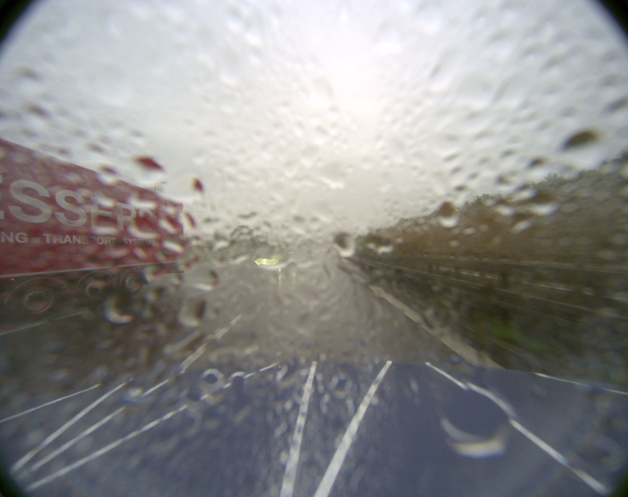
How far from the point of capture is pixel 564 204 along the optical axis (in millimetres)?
3197

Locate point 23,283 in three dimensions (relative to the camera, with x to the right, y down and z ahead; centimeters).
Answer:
(-648, 72, 490)

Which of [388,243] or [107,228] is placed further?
[388,243]

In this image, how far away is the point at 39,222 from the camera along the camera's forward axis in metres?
5.21

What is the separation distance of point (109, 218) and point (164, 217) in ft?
8.41

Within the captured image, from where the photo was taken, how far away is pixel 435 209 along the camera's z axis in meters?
56.3

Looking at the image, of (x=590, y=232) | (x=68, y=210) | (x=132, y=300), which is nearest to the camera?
(x=590, y=232)

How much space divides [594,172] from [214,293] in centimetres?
4716

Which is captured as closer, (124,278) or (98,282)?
(98,282)

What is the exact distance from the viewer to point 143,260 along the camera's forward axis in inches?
326

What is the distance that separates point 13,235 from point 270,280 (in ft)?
27.4

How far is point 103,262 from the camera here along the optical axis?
671 cm

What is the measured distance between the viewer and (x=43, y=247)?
5.28m

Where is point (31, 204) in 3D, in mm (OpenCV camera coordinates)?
(-6515, -1065, 5065)

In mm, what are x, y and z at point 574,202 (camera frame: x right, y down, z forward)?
(4238, -782, 3601)

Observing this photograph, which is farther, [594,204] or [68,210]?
[68,210]

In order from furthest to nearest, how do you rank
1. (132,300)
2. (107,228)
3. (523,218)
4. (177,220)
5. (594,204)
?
(177,220) > (132,300) > (107,228) > (523,218) > (594,204)

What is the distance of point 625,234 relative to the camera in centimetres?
335

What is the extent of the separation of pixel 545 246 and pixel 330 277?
8.55m

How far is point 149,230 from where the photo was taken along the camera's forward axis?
8.60 meters

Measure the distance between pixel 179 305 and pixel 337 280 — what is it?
19.6 feet

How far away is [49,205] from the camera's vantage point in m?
5.41

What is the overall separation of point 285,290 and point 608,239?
7.63 metres
